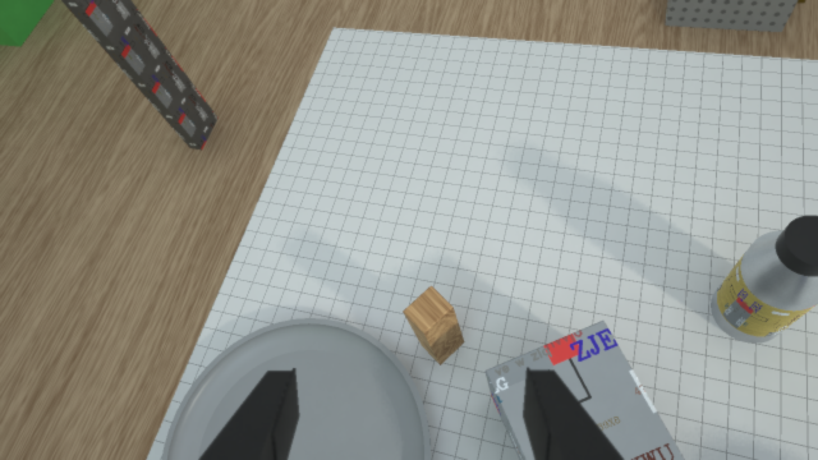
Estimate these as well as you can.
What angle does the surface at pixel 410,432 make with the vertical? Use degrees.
69°.
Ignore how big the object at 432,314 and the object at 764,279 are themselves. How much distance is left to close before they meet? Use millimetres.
171 mm.
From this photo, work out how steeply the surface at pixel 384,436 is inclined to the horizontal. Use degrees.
0°.
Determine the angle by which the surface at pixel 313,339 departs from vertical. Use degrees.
69°.
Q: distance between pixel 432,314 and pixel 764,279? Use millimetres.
188 mm.
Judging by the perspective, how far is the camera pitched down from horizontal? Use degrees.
61°.
